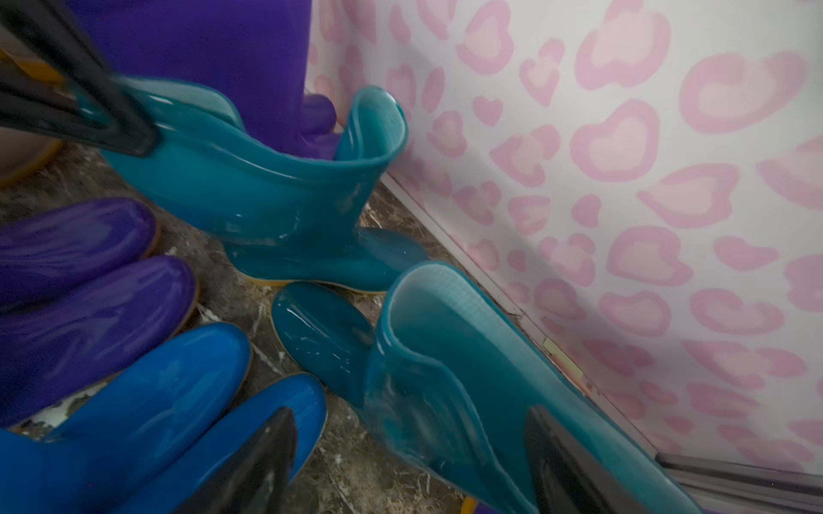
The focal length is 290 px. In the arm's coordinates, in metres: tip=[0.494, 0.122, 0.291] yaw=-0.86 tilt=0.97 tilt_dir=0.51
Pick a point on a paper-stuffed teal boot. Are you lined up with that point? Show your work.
Paper-stuffed teal boot: at (281, 206)
Where the gripper would land, going straight down: (341, 417)
Error right in the image ~ -0.065 m
Error up in the image ~ 0.108 m
Image right, in the arm's axes = (cos(yaw), sin(yaw)) = (cos(-0.86), sin(-0.86)) = (0.652, -0.758)
Image up, in the arm's axes = (-sin(yaw), cos(yaw)) = (0.758, 0.652)
Move = error right * image right + error up * image up = -0.065 * (0.652, -0.758) + 0.108 * (0.758, 0.652) = (0.039, 0.120) m
New position = tip + move = (0.494, 0.122) + (0.039, 0.120) = (0.533, 0.242) m
Length of the move = sqrt(0.039**2 + 0.120**2) = 0.126 m
Lined up (within 0.02 m)? 0.126 >= 0.02, so no
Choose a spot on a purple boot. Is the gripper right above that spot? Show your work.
Purple boot: at (70, 343)
Where the gripper would land, going straight down: (341, 417)
Error right in the image ~ -0.241 m
Error up in the image ~ 0.052 m
Image right, in the arm's axes = (cos(yaw), sin(yaw)) = (cos(-0.86), sin(-0.86)) = (0.652, -0.758)
Image up, in the arm's axes = (-sin(yaw), cos(yaw)) = (0.758, 0.652)
Move = error right * image right + error up * image up = -0.241 * (0.652, -0.758) + 0.052 * (0.758, 0.652) = (-0.118, 0.217) m
New position = tip + move = (0.494, 0.122) + (-0.118, 0.217) = (0.376, 0.339) m
Length of the move = sqrt((-0.118)**2 + 0.217**2) = 0.247 m
Lined up (within 0.02 m)? 0.247 >= 0.02, so no
